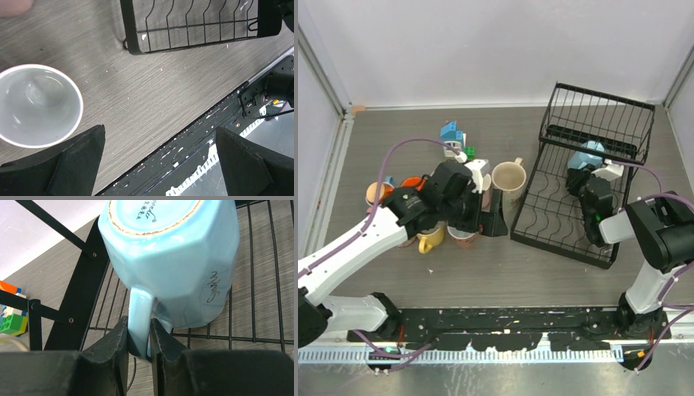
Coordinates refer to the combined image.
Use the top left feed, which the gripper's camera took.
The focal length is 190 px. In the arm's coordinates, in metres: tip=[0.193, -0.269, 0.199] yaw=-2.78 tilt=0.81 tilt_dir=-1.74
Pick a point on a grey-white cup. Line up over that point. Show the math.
Grey-white cup: at (32, 105)
Where the gripper would land: (108, 97)
Gap right in the image ≈ -0.104 m
Gap up in the image ≈ -0.003 m
Image right, in the arm's axes = (cos(yaw), sin(yaw)) = (cos(-2.78), sin(-2.78)) = (-0.935, -0.354)
Image up, in the arm's axes = (-sin(yaw), cos(yaw)) = (0.354, -0.935)
Move = gap right × image right + gap up × image up = -0.104 × (-0.935, -0.354) + (-0.003) × (0.354, -0.935) = (0.096, 0.040) m
Target = tip + move = (0.193, -0.269) + (0.096, 0.040) = (0.289, -0.229) m
Length of the move = √(0.096² + 0.040²) = 0.104 m
Lined up before the move (within 0.02 m)? 0.104 ≥ 0.02, so no
